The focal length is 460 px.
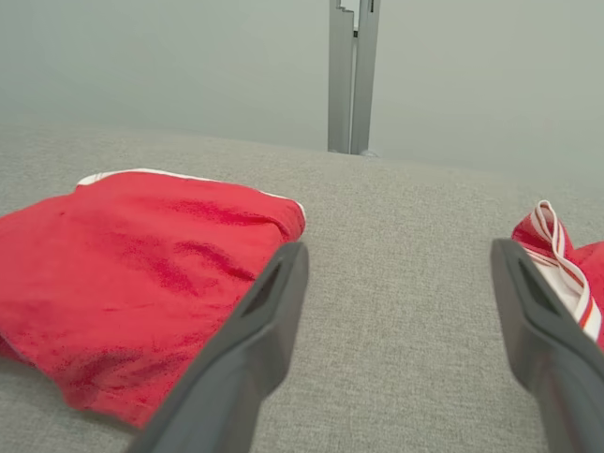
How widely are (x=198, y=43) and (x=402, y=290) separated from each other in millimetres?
553

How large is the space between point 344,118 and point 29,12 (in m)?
0.491

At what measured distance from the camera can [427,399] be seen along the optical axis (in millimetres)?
235

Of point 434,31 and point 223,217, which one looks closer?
point 223,217

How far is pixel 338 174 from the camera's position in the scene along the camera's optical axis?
0.425 m

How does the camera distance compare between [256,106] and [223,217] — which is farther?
[256,106]

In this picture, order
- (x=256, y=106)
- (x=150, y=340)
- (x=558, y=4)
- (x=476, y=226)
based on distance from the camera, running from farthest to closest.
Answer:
(x=256, y=106) > (x=558, y=4) > (x=476, y=226) > (x=150, y=340)

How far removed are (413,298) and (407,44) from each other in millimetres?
451

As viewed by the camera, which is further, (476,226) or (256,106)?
(256,106)

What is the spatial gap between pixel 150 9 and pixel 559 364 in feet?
2.457

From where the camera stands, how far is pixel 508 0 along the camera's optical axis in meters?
0.551

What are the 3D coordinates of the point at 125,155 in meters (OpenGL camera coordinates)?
(-0.159, 0.065, -0.450)

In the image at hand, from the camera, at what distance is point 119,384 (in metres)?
0.219

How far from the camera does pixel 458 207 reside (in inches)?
15.14

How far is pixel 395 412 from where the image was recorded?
0.230 m

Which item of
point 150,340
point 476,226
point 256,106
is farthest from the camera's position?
point 256,106

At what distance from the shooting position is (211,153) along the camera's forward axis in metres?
0.459

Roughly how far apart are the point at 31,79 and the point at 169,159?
0.504 meters

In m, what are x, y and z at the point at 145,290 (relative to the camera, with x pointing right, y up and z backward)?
(-0.075, -0.032, -0.242)

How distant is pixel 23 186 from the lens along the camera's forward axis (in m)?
0.406

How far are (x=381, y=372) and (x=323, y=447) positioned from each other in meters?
0.052

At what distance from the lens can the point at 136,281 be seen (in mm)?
244

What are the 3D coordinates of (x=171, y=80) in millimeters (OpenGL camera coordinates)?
(-197, 226, -742)
